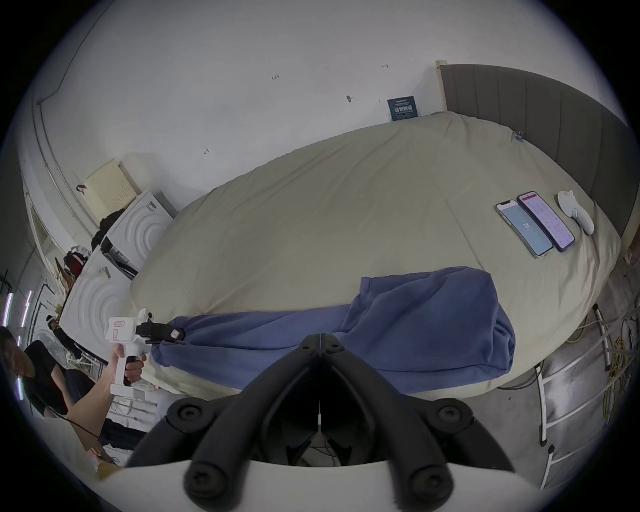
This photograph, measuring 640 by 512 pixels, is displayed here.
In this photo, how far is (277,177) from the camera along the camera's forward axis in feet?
2.392

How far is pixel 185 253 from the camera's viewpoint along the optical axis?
621 millimetres

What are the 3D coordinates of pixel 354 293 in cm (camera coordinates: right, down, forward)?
(5.3, 5.9, 28.8)

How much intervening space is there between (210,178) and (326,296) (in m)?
1.382

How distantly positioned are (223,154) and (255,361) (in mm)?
1320

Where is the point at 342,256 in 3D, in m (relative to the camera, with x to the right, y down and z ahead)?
(0.041, 0.000, 0.343)

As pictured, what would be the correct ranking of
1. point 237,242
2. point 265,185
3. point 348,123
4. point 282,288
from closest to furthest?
point 282,288
point 237,242
point 265,185
point 348,123

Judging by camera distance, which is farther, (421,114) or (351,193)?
(421,114)

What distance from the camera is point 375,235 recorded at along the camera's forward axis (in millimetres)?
346

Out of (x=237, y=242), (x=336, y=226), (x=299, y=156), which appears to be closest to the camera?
(x=336, y=226)

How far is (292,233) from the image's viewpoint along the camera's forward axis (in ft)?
1.430

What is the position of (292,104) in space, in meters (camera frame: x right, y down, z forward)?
(-0.162, -0.887, 0.869)

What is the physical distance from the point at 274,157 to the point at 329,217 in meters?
0.945

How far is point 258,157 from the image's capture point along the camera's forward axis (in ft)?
3.633

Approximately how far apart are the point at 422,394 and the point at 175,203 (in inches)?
75.64

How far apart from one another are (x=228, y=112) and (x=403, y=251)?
126.7 cm

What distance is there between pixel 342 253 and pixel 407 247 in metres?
0.118

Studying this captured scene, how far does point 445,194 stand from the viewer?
344 mm

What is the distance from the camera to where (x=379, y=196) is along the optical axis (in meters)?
0.412

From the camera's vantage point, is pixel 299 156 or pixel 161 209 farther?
pixel 161 209

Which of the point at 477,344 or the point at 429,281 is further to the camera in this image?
the point at 429,281

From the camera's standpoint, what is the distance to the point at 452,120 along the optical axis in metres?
0.584

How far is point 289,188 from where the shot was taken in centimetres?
60.2
